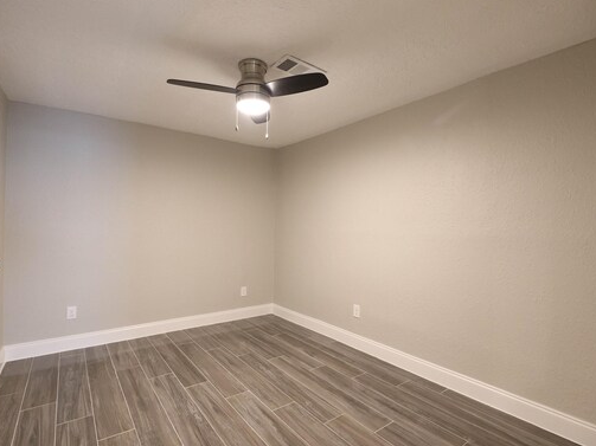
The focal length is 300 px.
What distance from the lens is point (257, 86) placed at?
1.92 m

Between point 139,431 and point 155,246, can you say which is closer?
point 139,431

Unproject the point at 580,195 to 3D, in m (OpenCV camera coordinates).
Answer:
(1.71, -0.16, 1.91)

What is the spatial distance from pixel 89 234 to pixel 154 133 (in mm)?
1313

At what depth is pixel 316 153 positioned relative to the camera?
3.78 metres

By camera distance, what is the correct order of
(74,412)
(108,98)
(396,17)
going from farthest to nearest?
(108,98)
(74,412)
(396,17)

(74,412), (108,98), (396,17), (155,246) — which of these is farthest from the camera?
(155,246)

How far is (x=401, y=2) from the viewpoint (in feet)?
5.13

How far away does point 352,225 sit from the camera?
332 centimetres

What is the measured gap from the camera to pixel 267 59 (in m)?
2.06

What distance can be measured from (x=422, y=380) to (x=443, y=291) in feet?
2.56

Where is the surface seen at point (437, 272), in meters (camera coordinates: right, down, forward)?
(1.15, 0.41, 2.56)

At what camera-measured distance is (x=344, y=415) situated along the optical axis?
81.3 inches

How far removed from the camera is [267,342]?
330 centimetres

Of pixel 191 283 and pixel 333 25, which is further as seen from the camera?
pixel 191 283

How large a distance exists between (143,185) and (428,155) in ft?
9.66

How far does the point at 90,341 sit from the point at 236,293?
5.48 ft

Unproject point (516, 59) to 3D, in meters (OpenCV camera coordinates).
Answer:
(1.45, -1.09, 2.09)

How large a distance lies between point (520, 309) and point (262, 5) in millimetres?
2469

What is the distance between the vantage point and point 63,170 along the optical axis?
2.94 m

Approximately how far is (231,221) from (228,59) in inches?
91.1

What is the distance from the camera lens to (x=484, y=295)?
7.53 feet

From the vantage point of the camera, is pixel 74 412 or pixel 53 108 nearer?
pixel 74 412
